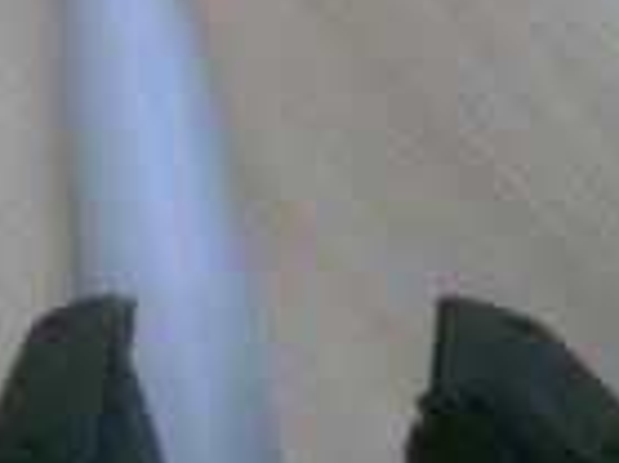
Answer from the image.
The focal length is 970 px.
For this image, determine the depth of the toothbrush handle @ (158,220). approximately 14.4 cm
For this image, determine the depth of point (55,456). approximately 6.9 cm
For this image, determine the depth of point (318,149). approximately 17.6 cm
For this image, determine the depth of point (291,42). approximately 18.4 cm
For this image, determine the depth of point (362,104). approximately 18.2 cm
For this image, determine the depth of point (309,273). approximately 16.6 cm
